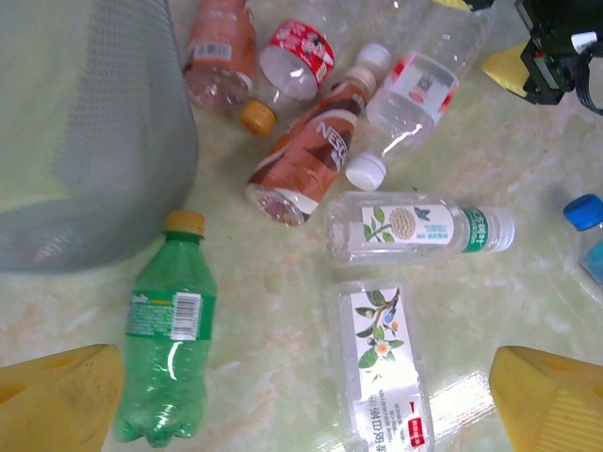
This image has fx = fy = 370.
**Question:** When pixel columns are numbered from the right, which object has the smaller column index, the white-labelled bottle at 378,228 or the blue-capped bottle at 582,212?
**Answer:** the blue-capped bottle

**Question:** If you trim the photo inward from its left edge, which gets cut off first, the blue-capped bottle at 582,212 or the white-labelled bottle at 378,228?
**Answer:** the white-labelled bottle

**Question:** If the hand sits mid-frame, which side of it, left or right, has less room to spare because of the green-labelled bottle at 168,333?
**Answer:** left

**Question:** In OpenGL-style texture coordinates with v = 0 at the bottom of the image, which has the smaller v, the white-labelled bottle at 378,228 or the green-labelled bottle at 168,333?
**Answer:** the green-labelled bottle

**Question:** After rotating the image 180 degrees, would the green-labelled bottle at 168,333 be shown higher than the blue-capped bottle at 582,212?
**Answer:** yes

